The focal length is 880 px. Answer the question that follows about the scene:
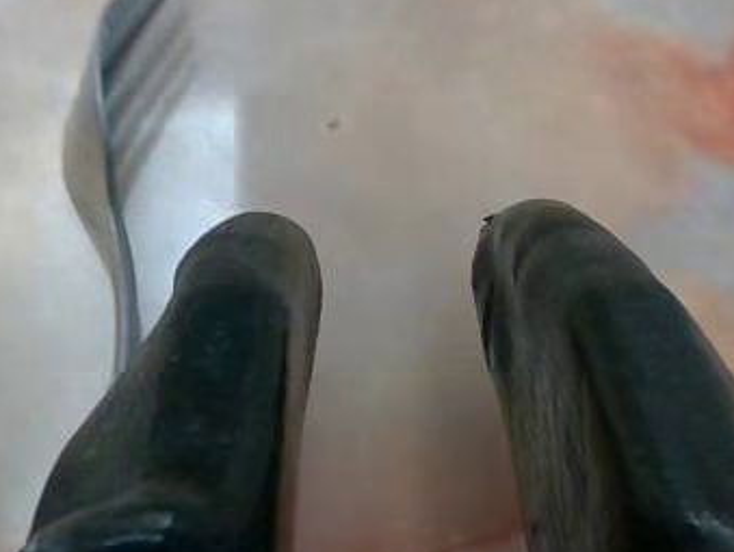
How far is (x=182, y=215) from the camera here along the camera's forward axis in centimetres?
13.8

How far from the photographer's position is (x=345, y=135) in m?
0.152

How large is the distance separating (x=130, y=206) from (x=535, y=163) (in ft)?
0.232

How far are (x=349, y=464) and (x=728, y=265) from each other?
0.260 ft

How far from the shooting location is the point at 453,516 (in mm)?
121

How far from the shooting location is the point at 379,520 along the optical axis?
118 millimetres

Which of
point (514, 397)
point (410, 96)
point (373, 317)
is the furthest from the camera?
point (410, 96)

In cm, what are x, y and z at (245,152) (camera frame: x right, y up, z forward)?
(-2.0, 2.0, 14.6)

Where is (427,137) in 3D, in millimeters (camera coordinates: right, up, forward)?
(10, 24, 156)

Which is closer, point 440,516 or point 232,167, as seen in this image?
point 440,516

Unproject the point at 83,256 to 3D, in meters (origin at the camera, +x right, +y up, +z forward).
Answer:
(-0.043, 0.003, 0.131)

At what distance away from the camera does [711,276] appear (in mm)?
152

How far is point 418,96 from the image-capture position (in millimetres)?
160

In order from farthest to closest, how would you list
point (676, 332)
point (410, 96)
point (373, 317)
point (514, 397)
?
point (410, 96) > point (373, 317) > point (514, 397) > point (676, 332)

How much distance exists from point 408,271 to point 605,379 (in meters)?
0.075

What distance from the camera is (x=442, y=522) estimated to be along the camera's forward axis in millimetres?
120

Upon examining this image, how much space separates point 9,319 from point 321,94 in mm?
66

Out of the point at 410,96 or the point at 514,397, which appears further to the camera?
the point at 410,96

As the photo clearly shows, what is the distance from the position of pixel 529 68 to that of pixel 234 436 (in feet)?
0.405

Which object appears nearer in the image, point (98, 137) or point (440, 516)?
point (440, 516)

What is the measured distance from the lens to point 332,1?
0.168 metres

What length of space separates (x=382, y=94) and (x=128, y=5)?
0.047m

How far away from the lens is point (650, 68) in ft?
0.572
